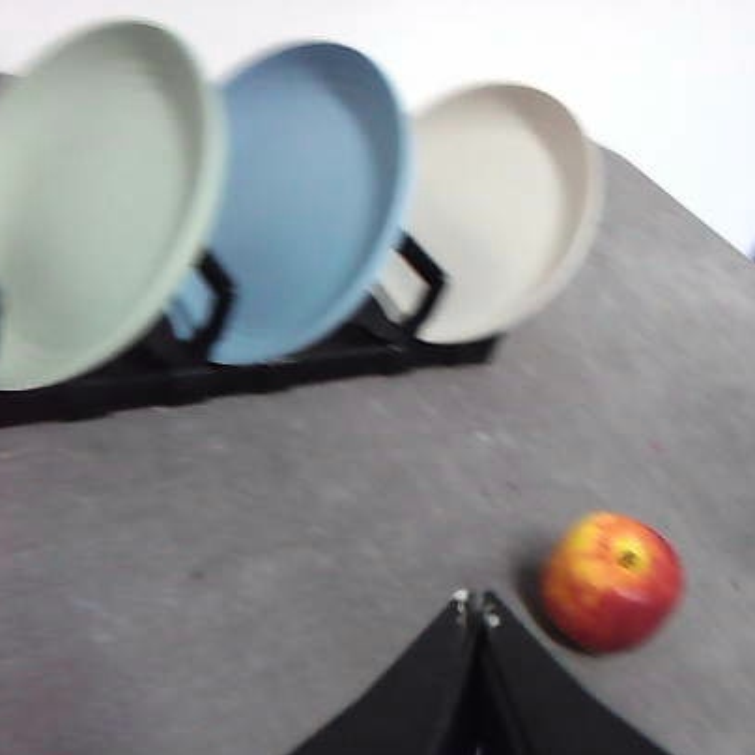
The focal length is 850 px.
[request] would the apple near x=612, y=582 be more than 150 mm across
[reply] no
